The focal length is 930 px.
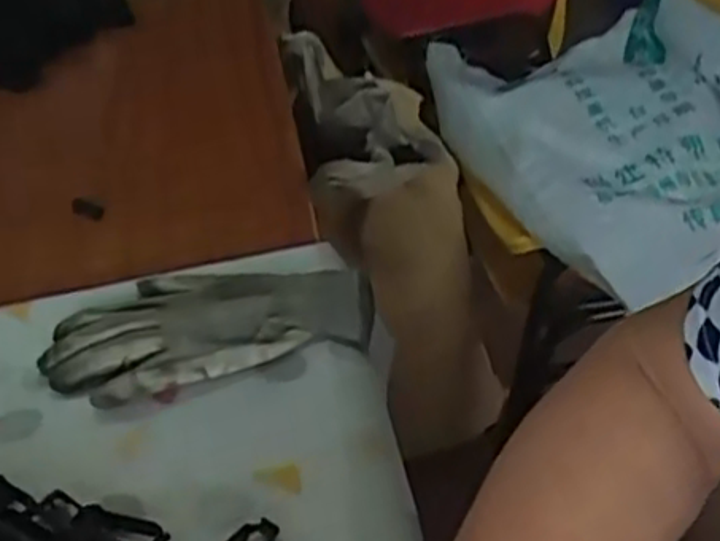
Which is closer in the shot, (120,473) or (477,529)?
(477,529)

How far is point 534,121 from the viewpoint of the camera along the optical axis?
1091mm

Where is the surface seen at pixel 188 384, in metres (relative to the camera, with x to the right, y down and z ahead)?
(-0.105, 0.070, 0.571)

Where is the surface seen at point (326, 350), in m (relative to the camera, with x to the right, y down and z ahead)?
(-0.021, 0.051, 0.597)

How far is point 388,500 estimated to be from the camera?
516 mm

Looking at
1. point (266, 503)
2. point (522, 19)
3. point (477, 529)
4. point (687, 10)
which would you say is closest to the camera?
point (477, 529)

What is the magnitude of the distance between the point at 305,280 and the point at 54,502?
229 millimetres

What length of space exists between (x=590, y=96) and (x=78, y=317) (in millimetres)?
691

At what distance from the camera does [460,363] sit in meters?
1.234

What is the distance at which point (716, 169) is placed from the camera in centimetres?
97.9

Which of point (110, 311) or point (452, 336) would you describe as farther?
point (452, 336)

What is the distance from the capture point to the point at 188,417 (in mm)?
560

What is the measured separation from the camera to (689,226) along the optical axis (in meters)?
0.902

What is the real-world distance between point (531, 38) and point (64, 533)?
1.264m

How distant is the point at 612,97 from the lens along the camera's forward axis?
106.9cm

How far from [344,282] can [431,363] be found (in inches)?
21.40

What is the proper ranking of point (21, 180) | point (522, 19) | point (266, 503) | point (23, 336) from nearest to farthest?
1. point (266, 503)
2. point (23, 336)
3. point (21, 180)
4. point (522, 19)

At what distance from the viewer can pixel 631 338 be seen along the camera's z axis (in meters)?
0.414

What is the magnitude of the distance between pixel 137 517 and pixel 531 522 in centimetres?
23.8

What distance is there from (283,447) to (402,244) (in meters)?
0.497

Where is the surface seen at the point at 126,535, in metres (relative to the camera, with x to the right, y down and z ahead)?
(-0.121, 0.137, 0.485)

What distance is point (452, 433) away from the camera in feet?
4.224

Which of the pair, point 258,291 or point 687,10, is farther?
point 687,10
